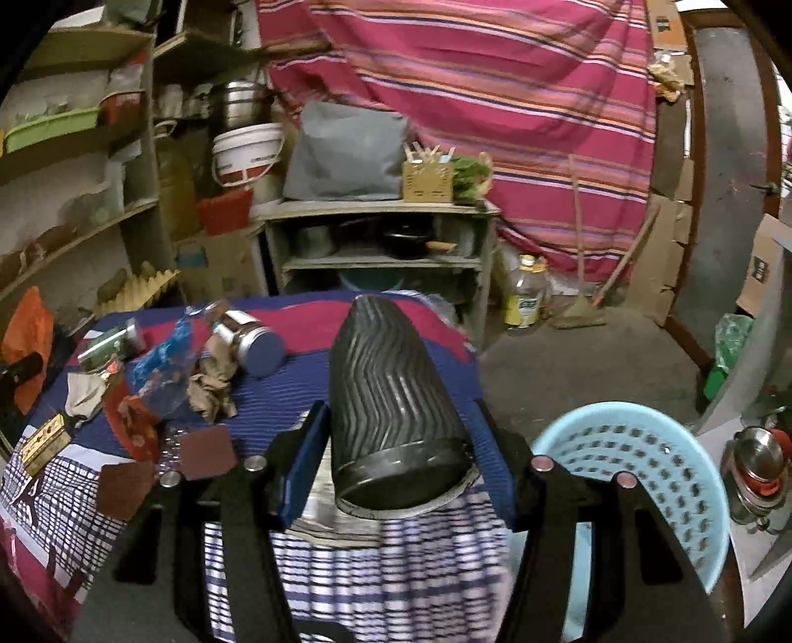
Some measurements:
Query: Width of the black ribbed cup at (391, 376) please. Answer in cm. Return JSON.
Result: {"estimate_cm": 4.5}
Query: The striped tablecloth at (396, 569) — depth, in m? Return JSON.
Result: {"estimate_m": 0.154}
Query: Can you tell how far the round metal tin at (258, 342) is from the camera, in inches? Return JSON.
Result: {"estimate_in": 12.2}
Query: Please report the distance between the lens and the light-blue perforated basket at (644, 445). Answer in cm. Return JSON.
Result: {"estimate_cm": 24.0}
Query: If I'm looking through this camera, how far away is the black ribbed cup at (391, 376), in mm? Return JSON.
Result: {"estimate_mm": 105}
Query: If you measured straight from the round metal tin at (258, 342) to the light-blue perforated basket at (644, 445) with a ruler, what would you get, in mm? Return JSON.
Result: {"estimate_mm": 454}
